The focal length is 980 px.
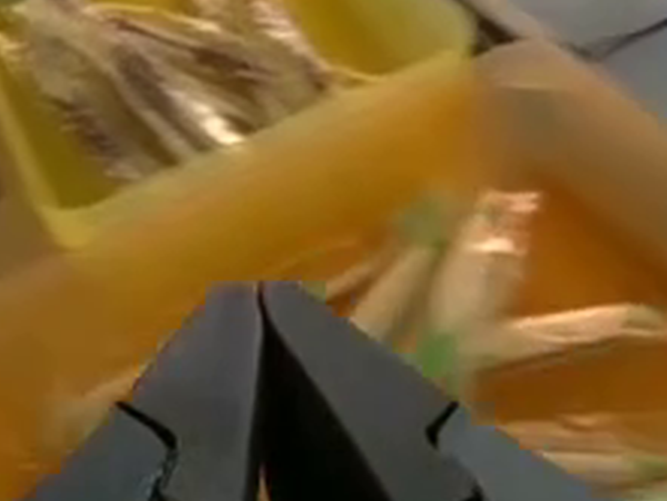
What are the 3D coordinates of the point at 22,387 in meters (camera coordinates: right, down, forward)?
(-0.107, 0.048, 0.331)

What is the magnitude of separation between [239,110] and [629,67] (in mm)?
1377

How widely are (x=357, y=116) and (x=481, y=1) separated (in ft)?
0.52

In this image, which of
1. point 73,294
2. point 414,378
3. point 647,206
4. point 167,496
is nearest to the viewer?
point 167,496

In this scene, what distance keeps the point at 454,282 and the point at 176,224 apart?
3.94 inches

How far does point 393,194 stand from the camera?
394 millimetres

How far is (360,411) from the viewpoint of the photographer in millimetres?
75

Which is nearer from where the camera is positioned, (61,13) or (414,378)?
(414,378)

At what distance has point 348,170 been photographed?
375mm

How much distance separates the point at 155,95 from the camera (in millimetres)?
453

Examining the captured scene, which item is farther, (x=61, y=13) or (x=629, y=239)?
(x=61, y=13)

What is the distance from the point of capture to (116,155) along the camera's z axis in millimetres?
442

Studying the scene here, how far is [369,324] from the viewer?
0.35 m

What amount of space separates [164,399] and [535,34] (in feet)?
1.37

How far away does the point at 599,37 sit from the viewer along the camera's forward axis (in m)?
1.75

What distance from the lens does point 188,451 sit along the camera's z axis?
0.221 feet

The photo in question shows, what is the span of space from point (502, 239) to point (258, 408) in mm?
299

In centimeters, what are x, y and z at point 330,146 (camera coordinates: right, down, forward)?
(-0.2, -3.9, 36.4)

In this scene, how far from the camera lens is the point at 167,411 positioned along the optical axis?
0.07 m

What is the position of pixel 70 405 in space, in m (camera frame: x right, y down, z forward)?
(-0.091, 0.054, 0.336)

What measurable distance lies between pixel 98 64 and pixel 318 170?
165mm

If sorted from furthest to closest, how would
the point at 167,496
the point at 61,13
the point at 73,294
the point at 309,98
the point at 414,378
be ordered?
the point at 61,13 > the point at 309,98 > the point at 73,294 > the point at 414,378 > the point at 167,496
